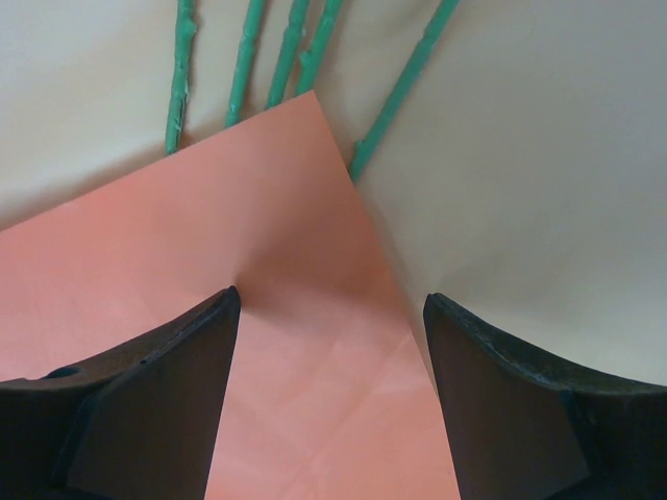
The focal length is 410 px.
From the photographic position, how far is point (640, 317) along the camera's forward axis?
0.485ft

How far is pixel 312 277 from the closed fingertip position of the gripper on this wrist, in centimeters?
1.3

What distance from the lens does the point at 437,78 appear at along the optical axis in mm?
129

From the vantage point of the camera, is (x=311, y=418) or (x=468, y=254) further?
(x=311, y=418)

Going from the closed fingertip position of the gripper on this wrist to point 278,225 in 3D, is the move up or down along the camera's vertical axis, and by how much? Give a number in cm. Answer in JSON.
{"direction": "up", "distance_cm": 2.8}

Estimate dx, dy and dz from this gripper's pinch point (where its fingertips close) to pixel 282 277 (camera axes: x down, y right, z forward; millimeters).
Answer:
(-8, -19, 9)

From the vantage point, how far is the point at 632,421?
0.048 m

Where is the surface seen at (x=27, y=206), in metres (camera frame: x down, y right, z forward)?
(-0.017, -0.124, 0.163)

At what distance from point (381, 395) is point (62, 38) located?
17.9 cm

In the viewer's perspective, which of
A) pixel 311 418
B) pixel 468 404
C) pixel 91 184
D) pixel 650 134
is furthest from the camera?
pixel 311 418

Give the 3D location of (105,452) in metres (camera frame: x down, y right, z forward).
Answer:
(0.033, -0.037, 0.065)

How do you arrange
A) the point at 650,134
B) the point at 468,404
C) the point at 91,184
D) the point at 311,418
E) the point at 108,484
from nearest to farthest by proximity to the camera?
the point at 108,484 → the point at 468,404 → the point at 650,134 → the point at 91,184 → the point at 311,418

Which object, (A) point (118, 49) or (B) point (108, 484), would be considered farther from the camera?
(A) point (118, 49)

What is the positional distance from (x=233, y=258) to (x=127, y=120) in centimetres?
6.2

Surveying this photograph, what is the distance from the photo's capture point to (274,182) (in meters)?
0.146

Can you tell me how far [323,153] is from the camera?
14.1 centimetres

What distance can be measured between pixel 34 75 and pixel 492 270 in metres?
0.178

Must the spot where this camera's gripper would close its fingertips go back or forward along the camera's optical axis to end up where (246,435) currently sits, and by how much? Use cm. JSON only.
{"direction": "forward", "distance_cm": 3.2}

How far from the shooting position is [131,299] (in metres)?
0.163

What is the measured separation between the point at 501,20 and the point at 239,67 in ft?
0.271

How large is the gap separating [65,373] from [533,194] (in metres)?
0.139

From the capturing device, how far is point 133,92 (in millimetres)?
142

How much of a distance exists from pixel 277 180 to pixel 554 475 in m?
0.115

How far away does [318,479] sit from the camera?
0.623ft

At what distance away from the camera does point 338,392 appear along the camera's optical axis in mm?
174

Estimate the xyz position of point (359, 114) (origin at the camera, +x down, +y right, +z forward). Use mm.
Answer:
(-45, 8, 136)
